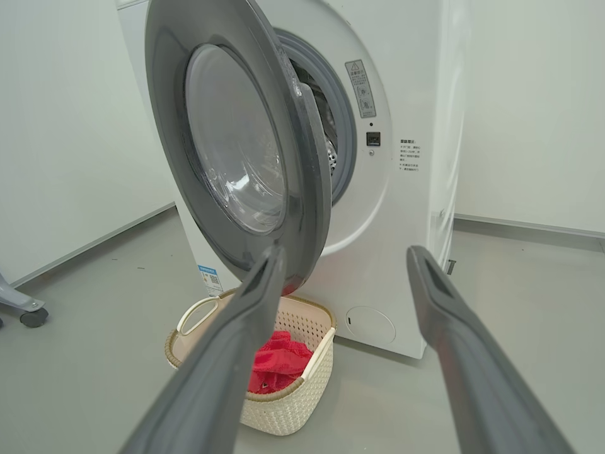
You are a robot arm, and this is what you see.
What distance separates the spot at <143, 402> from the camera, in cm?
60.1 cm
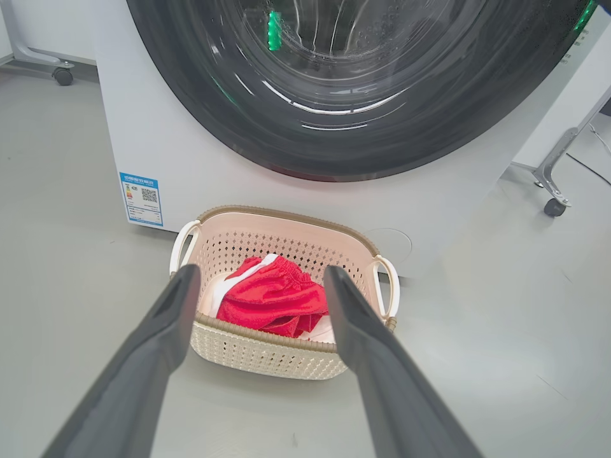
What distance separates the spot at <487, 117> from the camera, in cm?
36.2 cm
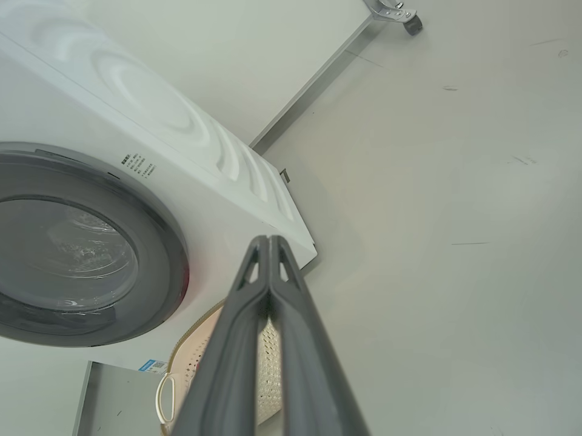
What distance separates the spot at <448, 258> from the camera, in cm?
50.1 cm
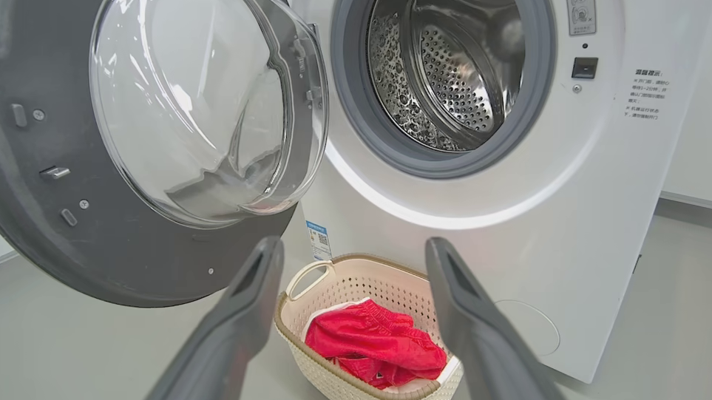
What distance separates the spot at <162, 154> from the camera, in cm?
32.5 cm
